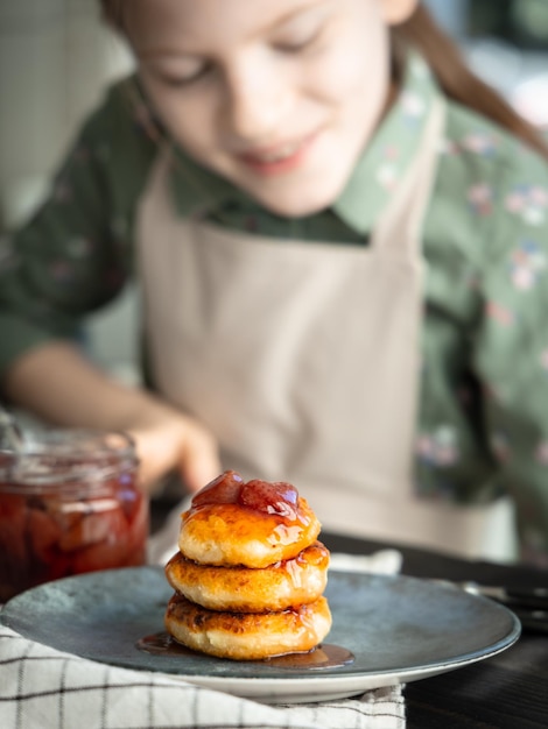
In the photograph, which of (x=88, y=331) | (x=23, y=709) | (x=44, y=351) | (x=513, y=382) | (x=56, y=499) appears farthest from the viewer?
(x=88, y=331)

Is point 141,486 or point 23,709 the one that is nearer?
point 23,709

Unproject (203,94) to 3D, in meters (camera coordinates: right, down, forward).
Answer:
(-0.07, -0.26, 1.06)

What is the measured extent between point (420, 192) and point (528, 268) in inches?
5.9

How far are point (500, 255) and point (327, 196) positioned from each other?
199mm

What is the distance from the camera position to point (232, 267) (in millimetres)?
1312

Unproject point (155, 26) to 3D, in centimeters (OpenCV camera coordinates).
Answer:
(-11, -31, 101)

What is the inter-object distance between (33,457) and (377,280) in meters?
0.56

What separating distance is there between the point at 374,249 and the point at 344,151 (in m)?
0.13

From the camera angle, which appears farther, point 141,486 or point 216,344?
point 216,344

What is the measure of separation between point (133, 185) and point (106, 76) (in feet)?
8.13

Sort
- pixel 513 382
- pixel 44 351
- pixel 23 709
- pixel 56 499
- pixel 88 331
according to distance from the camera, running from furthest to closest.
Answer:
pixel 88 331
pixel 44 351
pixel 513 382
pixel 56 499
pixel 23 709

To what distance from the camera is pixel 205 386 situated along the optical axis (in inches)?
53.6

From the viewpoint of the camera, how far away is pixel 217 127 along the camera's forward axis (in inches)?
42.5

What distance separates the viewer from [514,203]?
1204 mm

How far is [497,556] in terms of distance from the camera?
1396mm

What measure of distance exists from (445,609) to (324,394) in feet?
2.09

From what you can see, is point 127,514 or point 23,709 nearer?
point 23,709

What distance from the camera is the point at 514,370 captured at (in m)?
1.16

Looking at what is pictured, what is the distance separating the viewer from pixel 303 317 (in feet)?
4.18

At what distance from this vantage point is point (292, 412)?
1.31m

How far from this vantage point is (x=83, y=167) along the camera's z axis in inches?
57.9

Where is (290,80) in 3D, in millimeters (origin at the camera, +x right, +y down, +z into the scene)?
(16, -269, 1039)
